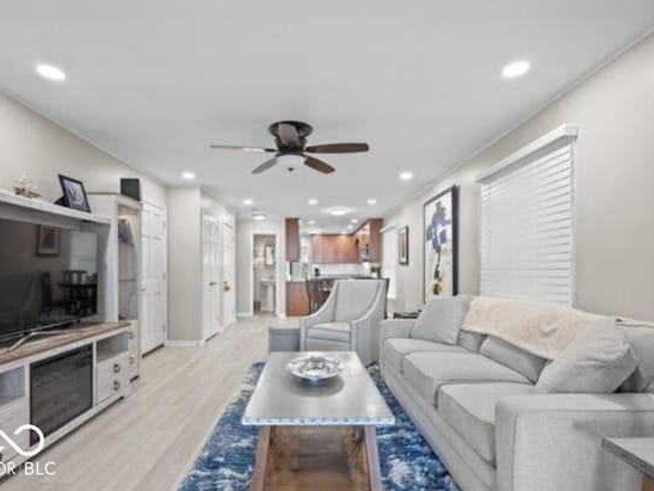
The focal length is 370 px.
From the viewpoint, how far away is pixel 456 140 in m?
3.67

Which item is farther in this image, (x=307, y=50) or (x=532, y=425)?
(x=307, y=50)

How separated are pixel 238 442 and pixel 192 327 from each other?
10.8 ft

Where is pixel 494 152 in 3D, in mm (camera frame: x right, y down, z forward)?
(1620, -902, 3653)

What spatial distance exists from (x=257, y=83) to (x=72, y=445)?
2.67m

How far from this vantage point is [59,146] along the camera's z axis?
317cm

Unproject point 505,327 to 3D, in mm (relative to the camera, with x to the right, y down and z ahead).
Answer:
(1263, 584, 2676)

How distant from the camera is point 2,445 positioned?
1981 mm

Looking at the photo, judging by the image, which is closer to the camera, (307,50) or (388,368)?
(307,50)

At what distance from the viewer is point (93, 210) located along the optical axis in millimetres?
3266

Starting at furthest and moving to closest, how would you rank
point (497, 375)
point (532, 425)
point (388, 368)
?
point (388, 368)
point (497, 375)
point (532, 425)

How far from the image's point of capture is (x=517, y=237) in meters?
3.23

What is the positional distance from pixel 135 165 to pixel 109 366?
2434mm

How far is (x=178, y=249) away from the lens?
17.9 ft

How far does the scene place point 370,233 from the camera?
31.3ft

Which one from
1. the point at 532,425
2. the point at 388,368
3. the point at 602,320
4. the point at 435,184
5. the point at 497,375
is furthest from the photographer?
the point at 435,184

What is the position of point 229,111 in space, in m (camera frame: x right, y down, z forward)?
(-0.76, -1.04, 2.89)

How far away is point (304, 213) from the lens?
824 cm

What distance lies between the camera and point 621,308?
2.17m

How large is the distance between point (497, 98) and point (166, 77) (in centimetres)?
230

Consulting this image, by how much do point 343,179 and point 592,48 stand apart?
334 centimetres

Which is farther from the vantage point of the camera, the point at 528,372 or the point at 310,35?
the point at 528,372

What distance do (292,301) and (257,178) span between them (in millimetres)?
4458
